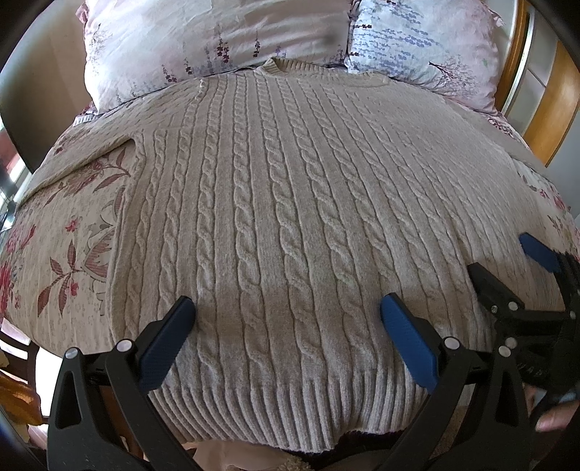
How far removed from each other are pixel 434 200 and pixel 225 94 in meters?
0.270

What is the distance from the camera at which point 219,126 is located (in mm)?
195

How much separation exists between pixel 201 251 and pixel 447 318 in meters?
0.149

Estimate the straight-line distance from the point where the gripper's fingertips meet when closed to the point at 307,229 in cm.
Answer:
4.1

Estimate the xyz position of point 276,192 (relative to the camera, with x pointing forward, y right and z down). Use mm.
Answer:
(144, -8, -29)

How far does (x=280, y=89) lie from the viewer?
0.245 metres

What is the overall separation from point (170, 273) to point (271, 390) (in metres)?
0.085

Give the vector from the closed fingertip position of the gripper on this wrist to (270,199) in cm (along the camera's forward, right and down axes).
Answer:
(1.1, -1.2, -5.9)

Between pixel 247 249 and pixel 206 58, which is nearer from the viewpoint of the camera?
pixel 247 249

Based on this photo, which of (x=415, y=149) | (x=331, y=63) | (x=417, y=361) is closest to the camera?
(x=417, y=361)

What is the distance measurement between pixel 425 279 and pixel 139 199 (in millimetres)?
207

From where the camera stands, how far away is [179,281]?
0.377 ft

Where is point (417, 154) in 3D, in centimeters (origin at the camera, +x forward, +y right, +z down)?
(17.5, 12.1, -7.8)

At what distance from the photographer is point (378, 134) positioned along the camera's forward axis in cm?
18.9

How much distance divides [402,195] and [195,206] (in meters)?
0.146

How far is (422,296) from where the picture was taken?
0.106 meters

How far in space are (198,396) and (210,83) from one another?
1.187 ft

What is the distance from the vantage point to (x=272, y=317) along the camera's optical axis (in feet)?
0.346

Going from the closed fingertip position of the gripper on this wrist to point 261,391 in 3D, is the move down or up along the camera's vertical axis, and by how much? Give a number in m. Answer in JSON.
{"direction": "down", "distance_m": 0.038}

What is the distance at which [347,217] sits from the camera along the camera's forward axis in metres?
0.135

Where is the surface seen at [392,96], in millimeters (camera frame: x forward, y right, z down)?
(252, 151, -205)

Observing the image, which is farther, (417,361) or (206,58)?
(206,58)

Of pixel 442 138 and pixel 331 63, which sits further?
pixel 331 63

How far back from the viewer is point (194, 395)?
8.2 centimetres

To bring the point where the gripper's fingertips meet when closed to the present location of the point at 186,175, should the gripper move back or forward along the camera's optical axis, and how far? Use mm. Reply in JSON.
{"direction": "forward", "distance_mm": 26}

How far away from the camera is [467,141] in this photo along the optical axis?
0.205 metres

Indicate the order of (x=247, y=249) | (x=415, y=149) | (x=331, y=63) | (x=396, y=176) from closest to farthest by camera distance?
(x=247, y=249) → (x=396, y=176) → (x=415, y=149) → (x=331, y=63)
